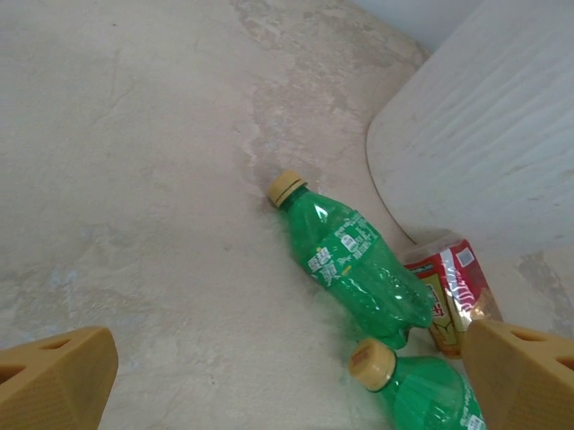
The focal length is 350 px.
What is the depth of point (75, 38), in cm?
27.2
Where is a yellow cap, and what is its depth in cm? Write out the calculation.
Pixel: (373, 362)
Opposite edges: (355, 350), (389, 377)
Size in pixels = sqrt((389 - 355)^2 + (377 - 350)^2) = 43 px
Real size: about 2.8 cm
Depth = focal length * real size / size in pixels = 350 * 2.8 / 43 = 22.8 cm
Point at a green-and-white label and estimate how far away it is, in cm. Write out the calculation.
Pixel: (339, 251)
Opposite edges: (327, 236), (354, 263)
Size in pixels = sqrt((354 - 327)^2 + (263 - 236)^2) = 38 px
Real size: about 2.8 cm
Depth = focal length * real size / size in pixels = 350 * 2.8 / 38 = 25.8 cm
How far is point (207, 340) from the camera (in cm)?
22.6
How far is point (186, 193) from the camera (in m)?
0.26
